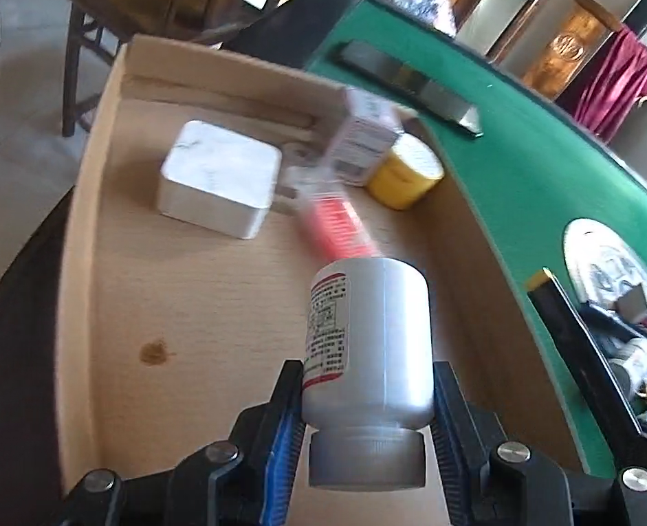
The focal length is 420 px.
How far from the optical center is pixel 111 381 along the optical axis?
133mm

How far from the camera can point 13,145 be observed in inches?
39.01

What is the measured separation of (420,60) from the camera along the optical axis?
1.568 feet

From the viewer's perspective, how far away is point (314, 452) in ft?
0.309

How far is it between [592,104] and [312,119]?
122.8 cm

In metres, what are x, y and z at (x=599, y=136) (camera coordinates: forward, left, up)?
(1.122, -0.891, 0.417)

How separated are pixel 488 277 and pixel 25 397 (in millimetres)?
235

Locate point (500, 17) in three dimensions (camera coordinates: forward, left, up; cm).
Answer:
(174.8, -86.8, 125.3)

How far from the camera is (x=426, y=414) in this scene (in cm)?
9.3

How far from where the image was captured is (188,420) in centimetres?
13.8

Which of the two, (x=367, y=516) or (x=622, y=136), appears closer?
(x=367, y=516)

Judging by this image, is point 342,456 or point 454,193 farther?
point 454,193

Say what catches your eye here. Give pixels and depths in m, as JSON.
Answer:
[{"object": "small carton", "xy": [362, 133], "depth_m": 0.230}, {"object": "cardboard box", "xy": [207, 346], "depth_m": 0.157}, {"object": "white pill bottle", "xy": [372, 340], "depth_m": 0.099}, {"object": "green table", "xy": [544, 154], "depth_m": 0.470}, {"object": "yellow tape roll", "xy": [406, 171], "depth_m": 0.243}, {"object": "white charger", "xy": [221, 178], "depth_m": 0.179}]

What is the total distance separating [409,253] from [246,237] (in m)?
0.101

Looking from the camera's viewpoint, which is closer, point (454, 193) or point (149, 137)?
point (149, 137)

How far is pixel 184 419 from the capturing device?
0.137 meters

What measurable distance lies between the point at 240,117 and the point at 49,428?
0.199 metres

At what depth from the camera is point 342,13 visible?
0.460 metres
